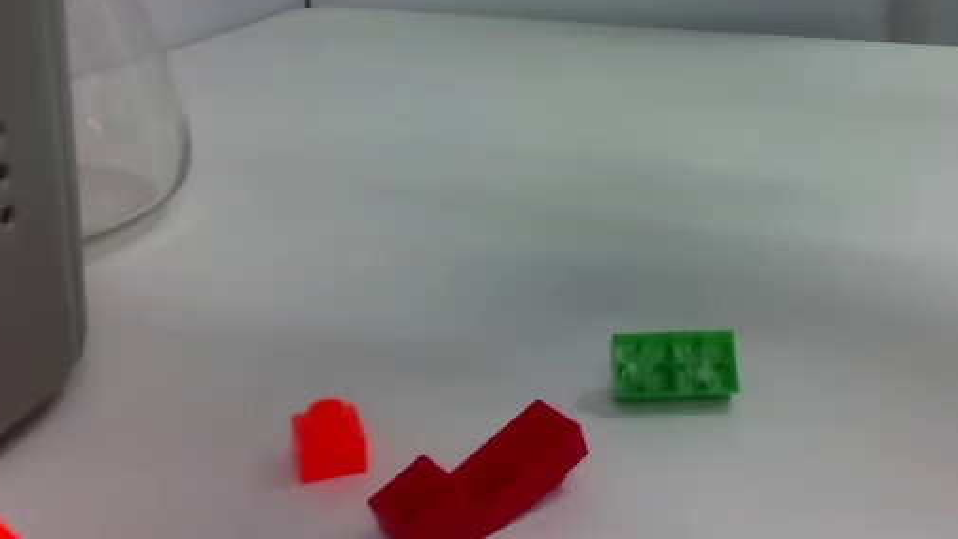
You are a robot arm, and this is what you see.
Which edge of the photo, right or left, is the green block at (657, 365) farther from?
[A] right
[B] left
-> [B] left
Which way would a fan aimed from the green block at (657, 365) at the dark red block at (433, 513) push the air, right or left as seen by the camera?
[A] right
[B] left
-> [B] left
